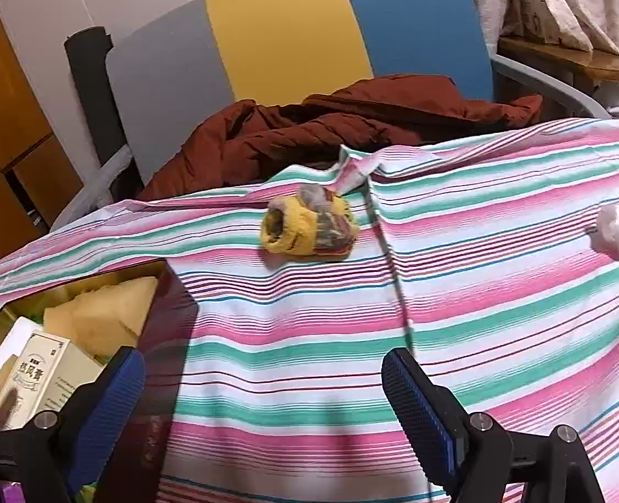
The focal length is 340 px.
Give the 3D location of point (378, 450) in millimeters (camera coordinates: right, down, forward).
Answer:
(40, 104, 154)

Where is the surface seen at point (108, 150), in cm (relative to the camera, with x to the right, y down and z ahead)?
(-68.9, -36.1, 99.4)

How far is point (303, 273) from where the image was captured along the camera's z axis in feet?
0.885

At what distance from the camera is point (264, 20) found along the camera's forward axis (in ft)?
2.427

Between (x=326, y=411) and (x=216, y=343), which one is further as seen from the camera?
(x=216, y=343)

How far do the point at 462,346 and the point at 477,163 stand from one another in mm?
235

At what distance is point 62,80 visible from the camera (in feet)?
3.172

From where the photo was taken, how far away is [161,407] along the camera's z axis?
0.594 ft

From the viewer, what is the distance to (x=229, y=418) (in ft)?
0.618

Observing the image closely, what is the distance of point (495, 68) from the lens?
2.517 ft

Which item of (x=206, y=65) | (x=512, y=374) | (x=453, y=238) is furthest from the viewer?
(x=206, y=65)

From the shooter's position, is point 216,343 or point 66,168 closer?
point 216,343

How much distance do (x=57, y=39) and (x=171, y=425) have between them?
4.776 ft

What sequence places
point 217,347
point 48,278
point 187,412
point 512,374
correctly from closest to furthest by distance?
point 512,374
point 187,412
point 217,347
point 48,278

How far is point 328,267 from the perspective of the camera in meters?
0.270

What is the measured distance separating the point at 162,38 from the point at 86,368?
94.3 cm

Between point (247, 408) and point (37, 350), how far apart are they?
161 mm

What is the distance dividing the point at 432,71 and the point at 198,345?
89.4 centimetres

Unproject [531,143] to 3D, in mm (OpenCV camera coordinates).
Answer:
(282, -133, 340)

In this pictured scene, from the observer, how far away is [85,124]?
43.55 inches

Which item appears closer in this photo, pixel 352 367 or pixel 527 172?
pixel 352 367

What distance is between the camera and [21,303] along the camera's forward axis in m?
0.279

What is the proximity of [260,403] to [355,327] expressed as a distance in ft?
0.260
